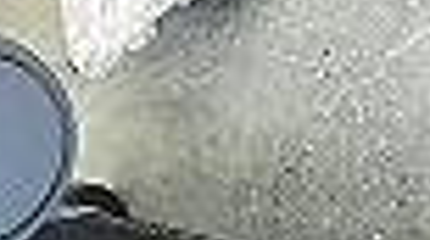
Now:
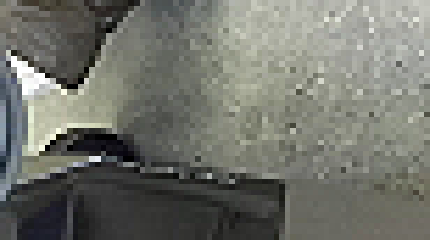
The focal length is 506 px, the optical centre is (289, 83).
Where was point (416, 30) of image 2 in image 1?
[398, 124]
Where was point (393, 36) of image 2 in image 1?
[377, 127]
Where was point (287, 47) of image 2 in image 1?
[281, 126]
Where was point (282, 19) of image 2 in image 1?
[279, 100]
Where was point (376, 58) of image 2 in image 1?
[361, 146]
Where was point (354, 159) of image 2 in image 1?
out of view
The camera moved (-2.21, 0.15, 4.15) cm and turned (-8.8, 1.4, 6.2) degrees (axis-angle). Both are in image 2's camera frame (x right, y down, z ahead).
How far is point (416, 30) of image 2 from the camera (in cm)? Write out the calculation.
Same point in image 1: (398, 124)
Lens distortion: small
Without the rotation = (398, 124) rotated by (8.8, -1.4, -6.2) degrees = (385, 35)
Parallax in x = 385 - 416 = -31 px
Pixels from centre = 385 - 289 = 96 px
Depth = (focal length * move right - pixels from centre * move ahead) / parallax = (506 * (-2.21) - 96 * 4.15) / (-31) = (-1118.26 - 398.4) / (-31) = -1516.66 / (-31) = 48.9 cm
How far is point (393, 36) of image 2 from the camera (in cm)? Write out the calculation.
Same point in image 1: (377, 127)
Lens distortion: small
Without the rotation = (377, 127) rotated by (8.8, -1.4, -6.2) degrees = (364, 40)
Parallax in x = 364 - 393 = -29 px
Pixels from centre = 364 - 289 = 75 px
Depth = (focal length * move right - pixels from centre * move ahead) / parallax = (506 * (-2.21) - 75 * 4.15) / (-29) = (-1118.26 - 311.25) / (-29) = -1429.51 / (-29) = 49.3 cm
